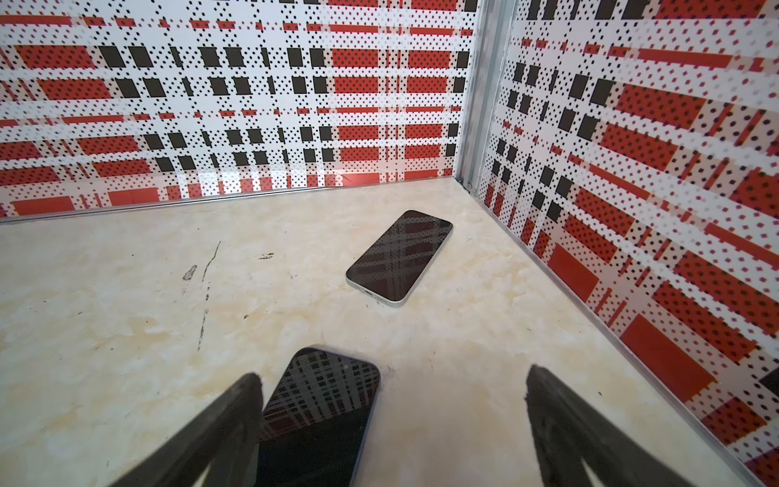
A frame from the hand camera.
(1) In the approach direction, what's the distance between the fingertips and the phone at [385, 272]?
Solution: 18.0 cm.
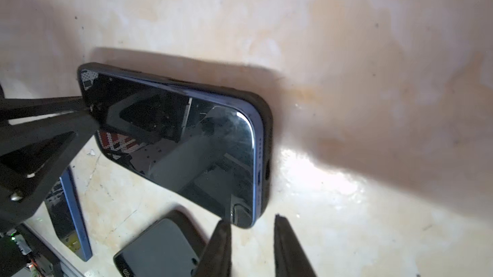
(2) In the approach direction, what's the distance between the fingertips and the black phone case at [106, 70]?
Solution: 8.0 cm.
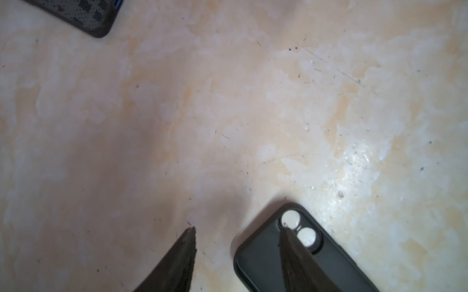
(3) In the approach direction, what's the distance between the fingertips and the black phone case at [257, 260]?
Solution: 2.0 cm.
